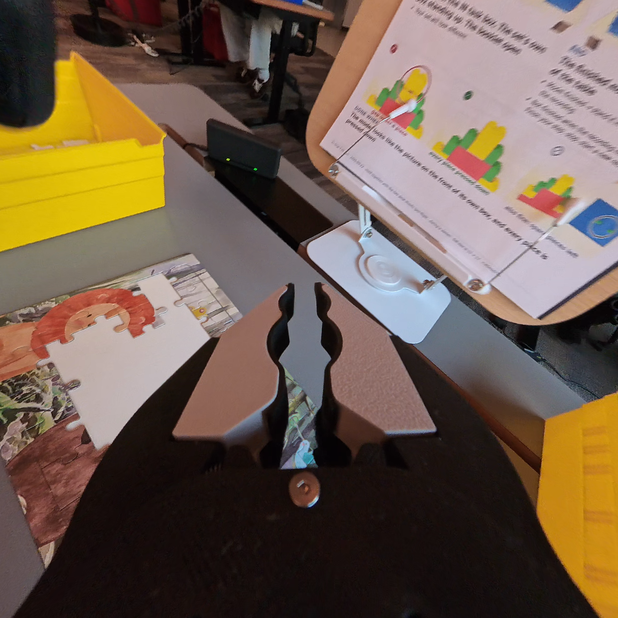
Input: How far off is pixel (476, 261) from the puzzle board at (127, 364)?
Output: Roughly 34.8 cm
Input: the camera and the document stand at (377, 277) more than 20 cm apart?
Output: Yes
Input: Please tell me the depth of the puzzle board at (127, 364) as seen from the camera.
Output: Roughly 25.0 cm
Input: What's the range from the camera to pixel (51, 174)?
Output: Roughly 25.5 cm
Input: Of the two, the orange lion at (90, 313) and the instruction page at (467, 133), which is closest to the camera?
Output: The instruction page
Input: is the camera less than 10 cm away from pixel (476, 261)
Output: No
